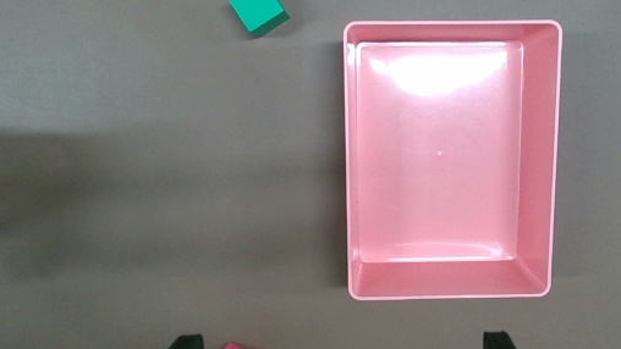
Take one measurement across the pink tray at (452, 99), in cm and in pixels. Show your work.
Real span ≈ 32.7 cm
Edge pixels: (452, 23), (454, 297)
Span in the image = √((454 − 452)² + (297 − 23)²) = 274 px
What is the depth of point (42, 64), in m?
0.61
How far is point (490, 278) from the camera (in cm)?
61.1
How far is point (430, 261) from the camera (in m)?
0.66
